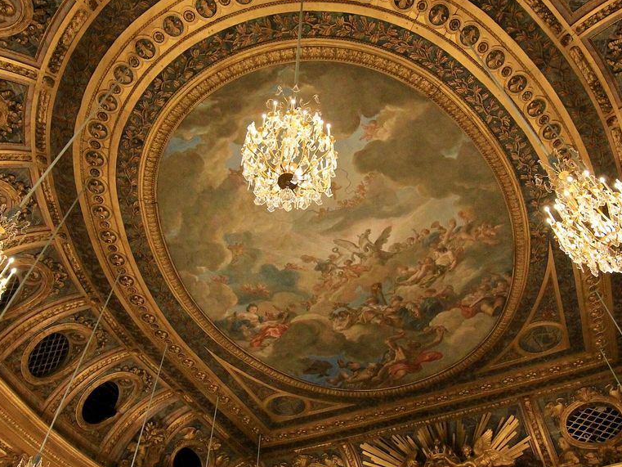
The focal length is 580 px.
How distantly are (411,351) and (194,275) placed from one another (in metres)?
5.15

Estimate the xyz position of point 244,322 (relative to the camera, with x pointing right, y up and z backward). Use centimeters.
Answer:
(-145, -195, -1273)

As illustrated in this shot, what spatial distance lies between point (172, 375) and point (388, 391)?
16.7 ft

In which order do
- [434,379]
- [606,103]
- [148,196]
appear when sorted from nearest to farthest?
[606,103] < [148,196] < [434,379]

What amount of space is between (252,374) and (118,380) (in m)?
2.97

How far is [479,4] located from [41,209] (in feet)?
25.8

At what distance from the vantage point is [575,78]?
8.71 meters

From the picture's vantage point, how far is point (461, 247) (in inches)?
461

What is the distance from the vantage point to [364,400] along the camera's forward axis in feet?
46.4

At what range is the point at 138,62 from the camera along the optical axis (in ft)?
30.6

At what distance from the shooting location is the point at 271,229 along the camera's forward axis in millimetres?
11536

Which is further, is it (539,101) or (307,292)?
(307,292)

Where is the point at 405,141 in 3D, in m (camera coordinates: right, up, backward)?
(1.73, 1.68, -10.52)

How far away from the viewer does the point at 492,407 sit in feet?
43.8

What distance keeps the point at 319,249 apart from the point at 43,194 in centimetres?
521

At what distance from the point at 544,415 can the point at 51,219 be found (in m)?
11.0

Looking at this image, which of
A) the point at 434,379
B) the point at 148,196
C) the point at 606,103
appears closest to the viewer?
the point at 606,103

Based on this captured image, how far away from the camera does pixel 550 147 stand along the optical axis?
31.8 feet

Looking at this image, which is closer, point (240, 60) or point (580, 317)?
point (240, 60)

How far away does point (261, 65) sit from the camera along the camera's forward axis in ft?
32.3

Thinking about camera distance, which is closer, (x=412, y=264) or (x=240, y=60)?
(x=240, y=60)

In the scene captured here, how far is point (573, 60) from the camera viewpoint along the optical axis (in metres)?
8.51

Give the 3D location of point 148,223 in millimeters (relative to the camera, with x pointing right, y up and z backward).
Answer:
(-3123, 190, -11152)
